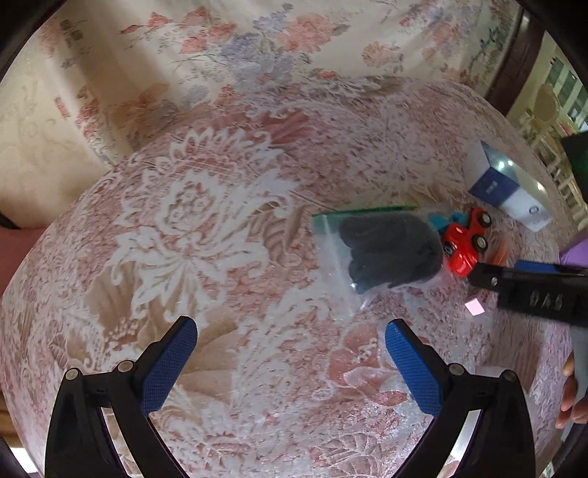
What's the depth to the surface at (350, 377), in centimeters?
12.8
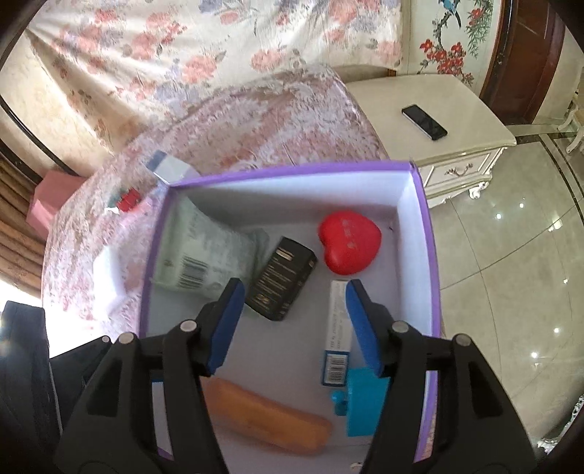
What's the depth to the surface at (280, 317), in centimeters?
22.6
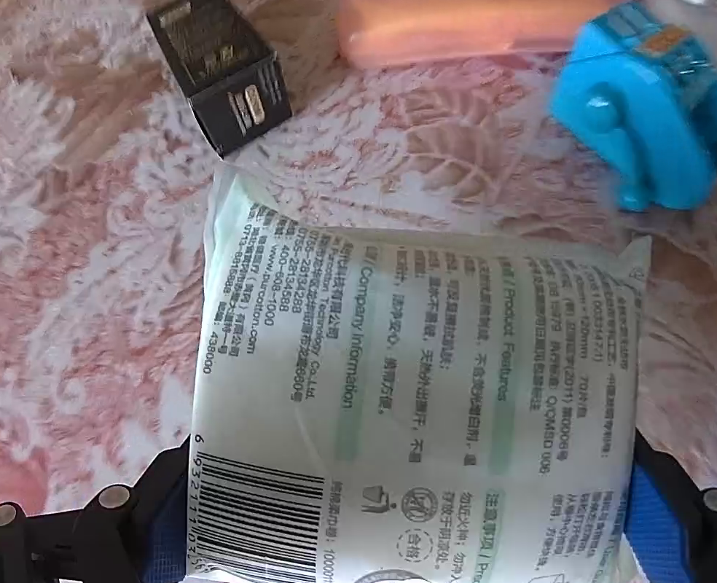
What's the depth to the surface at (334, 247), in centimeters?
9.2
